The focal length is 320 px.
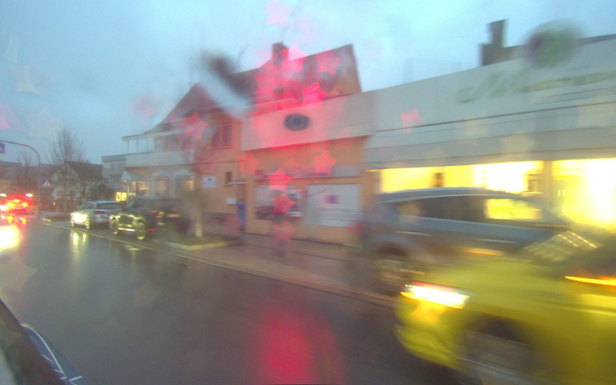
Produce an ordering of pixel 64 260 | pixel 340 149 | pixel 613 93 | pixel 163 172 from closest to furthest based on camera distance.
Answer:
1. pixel 613 93
2. pixel 64 260
3. pixel 340 149
4. pixel 163 172

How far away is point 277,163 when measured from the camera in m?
13.4

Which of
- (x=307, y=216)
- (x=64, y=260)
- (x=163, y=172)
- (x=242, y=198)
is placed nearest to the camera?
(x=64, y=260)

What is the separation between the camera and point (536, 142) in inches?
269

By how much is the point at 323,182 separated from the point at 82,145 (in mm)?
22339

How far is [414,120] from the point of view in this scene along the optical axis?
9.48m

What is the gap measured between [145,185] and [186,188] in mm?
8582

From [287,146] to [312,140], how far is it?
1.27 metres

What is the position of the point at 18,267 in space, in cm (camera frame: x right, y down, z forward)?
(-645, 168, 726)

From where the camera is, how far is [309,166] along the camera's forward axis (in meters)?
12.2

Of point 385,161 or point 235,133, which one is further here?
point 235,133

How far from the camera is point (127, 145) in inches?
1020

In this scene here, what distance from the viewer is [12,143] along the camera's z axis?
25098 millimetres

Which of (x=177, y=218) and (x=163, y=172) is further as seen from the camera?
(x=163, y=172)

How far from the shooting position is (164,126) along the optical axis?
24.7 meters

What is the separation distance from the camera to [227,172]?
66.5 feet

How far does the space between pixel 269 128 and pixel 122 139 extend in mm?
17979

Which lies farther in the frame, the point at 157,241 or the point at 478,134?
the point at 157,241

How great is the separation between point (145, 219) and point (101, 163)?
67.1 metres

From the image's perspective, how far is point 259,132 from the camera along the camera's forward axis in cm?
1389

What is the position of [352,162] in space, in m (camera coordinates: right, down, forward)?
(1.68, -0.96, 10.99)

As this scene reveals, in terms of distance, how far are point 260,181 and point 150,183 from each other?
565 inches

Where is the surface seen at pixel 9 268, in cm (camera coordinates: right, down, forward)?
(-659, 168, 718)
